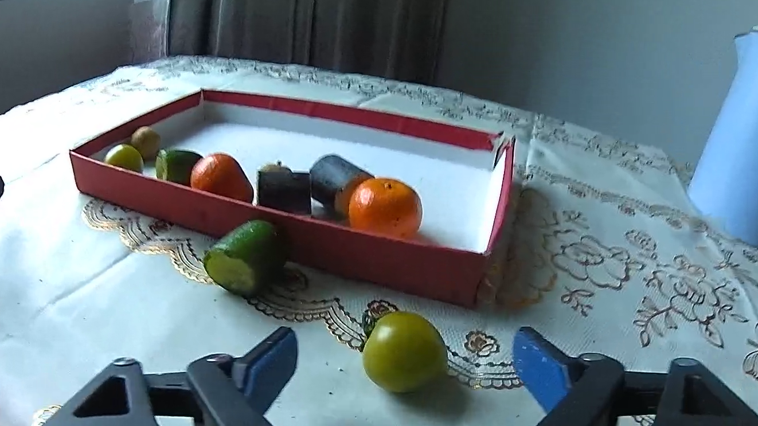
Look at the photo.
Operator: In a horizontally mirrored copy of this shot, the cut green fruit at (245, 262) sits on which side of the green tomato at (404, 355), right or left?
Robot: right
Operator: If the image's left-right axis were kept as is, which side of the green tomato at (404, 355) would the cut green fruit at (245, 262) be on: left or right?
Robot: left
